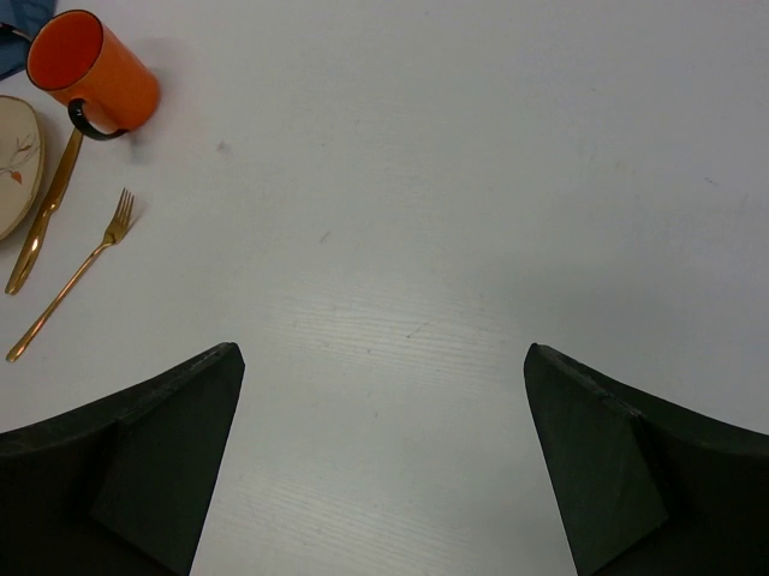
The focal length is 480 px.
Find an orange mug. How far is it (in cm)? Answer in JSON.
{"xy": [78, 60], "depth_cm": 47.5}
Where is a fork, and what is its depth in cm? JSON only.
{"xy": [118, 227], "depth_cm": 48.1}
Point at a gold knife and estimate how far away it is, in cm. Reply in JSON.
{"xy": [60, 183], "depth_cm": 51.3}
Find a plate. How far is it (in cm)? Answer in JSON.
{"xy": [19, 125], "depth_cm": 53.1}
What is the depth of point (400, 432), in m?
0.371
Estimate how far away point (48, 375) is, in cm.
46.0
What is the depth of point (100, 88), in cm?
44.7
